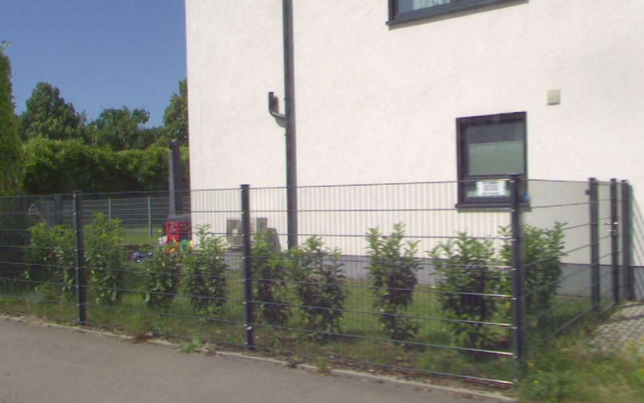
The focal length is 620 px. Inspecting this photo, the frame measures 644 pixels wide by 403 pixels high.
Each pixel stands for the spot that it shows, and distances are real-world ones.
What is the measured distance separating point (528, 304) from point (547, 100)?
467 cm

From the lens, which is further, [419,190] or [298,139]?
[298,139]

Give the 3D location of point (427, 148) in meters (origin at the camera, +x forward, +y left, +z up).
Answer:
(9.40, -1.62, 0.78)

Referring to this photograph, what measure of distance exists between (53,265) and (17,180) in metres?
2.04

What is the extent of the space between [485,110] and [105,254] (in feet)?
17.9

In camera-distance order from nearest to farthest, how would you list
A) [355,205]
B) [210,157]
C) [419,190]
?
[419,190] < [355,205] < [210,157]

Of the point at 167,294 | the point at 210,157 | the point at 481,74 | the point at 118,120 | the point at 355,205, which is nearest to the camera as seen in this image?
the point at 167,294

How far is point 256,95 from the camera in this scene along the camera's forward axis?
37.5 ft

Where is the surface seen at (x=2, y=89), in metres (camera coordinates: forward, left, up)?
(9.55, 4.81, 1.63)

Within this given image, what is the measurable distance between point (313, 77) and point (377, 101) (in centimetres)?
140

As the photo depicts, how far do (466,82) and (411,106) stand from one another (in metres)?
0.93

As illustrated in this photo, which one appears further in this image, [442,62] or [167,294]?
[442,62]

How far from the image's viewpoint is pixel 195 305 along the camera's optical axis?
6.68 meters

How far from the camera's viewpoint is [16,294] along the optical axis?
8804 millimetres

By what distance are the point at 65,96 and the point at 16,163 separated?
2107 inches

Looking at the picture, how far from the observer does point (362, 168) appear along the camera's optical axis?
10.1 meters

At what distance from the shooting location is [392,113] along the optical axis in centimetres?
972

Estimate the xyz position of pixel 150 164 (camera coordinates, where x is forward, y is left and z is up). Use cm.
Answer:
(3380, 918, 188)

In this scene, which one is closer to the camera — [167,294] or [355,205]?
[167,294]

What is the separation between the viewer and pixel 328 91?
10.5 m

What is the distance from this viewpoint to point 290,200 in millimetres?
10795

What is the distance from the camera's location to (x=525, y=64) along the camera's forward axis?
8443mm

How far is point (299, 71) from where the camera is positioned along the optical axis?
1081cm
